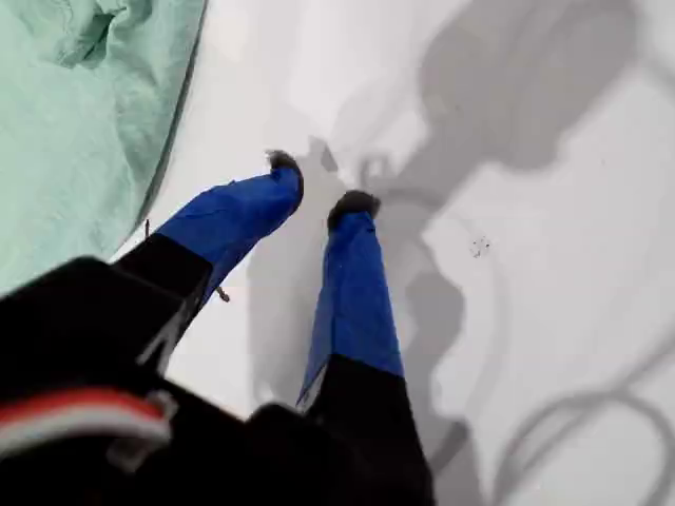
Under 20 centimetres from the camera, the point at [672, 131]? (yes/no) yes
